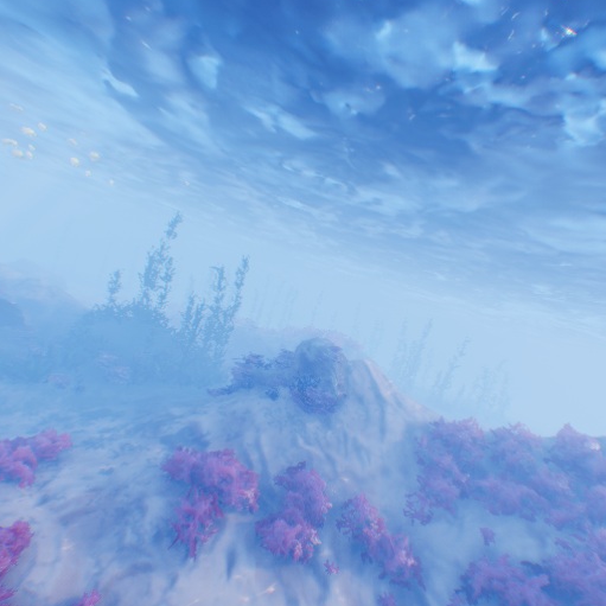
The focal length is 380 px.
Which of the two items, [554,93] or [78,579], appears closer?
[78,579]

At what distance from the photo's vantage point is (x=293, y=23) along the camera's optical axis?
33.2ft

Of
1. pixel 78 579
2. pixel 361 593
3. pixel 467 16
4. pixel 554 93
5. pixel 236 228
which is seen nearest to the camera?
pixel 78 579

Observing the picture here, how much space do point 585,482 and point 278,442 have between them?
9923 mm

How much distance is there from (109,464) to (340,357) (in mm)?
8990

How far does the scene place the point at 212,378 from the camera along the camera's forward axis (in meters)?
22.5

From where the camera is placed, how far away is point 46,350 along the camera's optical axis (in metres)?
19.5

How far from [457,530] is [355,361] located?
727 centimetres

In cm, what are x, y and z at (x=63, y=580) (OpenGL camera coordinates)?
(-452, -527, -708)

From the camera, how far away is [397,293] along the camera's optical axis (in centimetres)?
6701

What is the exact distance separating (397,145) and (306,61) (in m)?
4.70

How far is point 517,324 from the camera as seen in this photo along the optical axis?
56.9 metres

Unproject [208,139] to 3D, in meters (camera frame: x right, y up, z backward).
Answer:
(-4.83, 8.37, -20.59)

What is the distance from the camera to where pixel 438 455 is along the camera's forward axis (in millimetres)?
12290

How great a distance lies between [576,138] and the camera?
10.6 meters

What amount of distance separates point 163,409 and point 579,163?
55.4 ft

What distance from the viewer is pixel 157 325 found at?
22.7 metres

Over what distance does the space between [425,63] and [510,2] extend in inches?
99.8

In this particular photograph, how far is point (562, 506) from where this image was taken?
10.2 m

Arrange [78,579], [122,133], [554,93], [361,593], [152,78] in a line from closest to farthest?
[78,579]
[361,593]
[554,93]
[152,78]
[122,133]

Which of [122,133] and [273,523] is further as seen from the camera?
[122,133]

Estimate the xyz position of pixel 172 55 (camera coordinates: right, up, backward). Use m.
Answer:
(-4.32, 8.25, -13.62)
